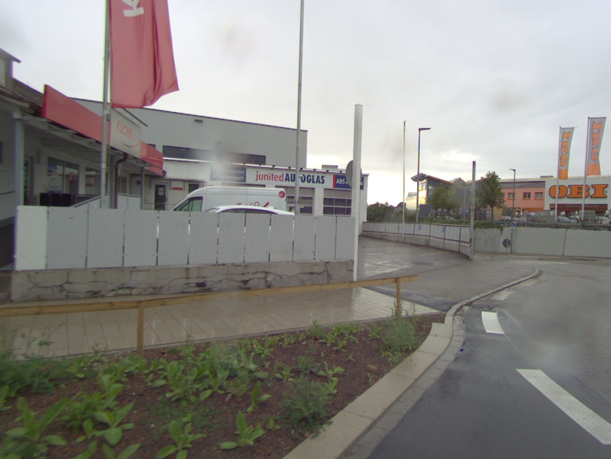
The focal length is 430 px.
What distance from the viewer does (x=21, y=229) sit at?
6381mm

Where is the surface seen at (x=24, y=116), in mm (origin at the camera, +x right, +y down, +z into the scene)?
(-5529, -2146, 8653)

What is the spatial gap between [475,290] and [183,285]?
6.06 metres

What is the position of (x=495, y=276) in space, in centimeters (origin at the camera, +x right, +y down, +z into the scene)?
(543, 129, 1197)

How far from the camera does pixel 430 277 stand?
11.1 m

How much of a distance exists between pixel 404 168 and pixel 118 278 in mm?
21702

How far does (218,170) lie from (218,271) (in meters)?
23.0

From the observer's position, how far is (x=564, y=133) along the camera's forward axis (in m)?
36.0

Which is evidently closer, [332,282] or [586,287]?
[332,282]

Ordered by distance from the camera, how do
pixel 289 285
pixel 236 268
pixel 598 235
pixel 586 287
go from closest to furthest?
pixel 236 268, pixel 289 285, pixel 586 287, pixel 598 235

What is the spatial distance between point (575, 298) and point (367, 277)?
14.9ft

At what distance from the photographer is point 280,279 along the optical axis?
8429mm

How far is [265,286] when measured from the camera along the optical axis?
827 cm

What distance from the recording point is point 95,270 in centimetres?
683

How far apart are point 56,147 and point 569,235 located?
35809mm

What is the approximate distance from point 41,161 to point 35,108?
9.69 m

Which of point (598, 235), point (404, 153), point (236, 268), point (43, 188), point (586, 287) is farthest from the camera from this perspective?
point (598, 235)

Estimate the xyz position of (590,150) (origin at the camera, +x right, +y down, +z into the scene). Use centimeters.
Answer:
(2266, -601, 3280)

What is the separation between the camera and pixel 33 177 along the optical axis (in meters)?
16.4

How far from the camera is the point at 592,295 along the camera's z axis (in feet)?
30.0

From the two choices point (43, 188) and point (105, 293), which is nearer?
point (105, 293)

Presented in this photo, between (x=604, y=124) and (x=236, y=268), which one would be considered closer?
(x=236, y=268)

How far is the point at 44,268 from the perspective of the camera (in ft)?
21.5
